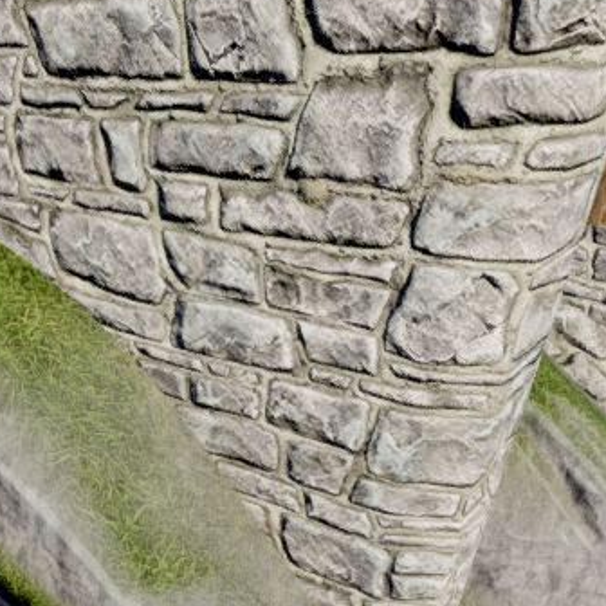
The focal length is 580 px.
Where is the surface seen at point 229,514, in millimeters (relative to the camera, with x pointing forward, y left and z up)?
(4185, 565, -1604)

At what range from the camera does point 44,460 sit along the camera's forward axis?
354 cm

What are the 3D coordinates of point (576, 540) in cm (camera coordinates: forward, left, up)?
(525, -236, -211)

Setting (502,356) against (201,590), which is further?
(201,590)

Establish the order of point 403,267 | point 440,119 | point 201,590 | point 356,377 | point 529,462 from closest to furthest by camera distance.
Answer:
point 440,119 → point 403,267 → point 356,377 → point 201,590 → point 529,462

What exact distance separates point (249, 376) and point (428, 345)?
1.17 metres

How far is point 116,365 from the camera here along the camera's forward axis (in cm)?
396

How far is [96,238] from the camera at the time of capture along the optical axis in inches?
144

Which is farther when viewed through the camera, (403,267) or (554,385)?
(554,385)

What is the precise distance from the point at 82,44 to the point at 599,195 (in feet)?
17.3

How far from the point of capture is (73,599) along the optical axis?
356 centimetres

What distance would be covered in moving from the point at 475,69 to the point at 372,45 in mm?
433

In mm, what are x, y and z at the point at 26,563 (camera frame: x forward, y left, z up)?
(3596, 1889, -1778)

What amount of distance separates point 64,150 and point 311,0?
1736mm

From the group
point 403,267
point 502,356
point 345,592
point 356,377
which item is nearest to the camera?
point 403,267

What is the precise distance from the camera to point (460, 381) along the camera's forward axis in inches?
128

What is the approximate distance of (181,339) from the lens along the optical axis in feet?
12.4

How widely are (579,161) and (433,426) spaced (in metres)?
1.55

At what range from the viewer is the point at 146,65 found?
9.83 feet

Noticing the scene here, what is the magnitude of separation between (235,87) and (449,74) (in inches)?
39.2

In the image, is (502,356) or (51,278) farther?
(51,278)

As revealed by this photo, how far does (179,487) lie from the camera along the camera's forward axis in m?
3.96

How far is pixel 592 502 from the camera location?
5.24 m
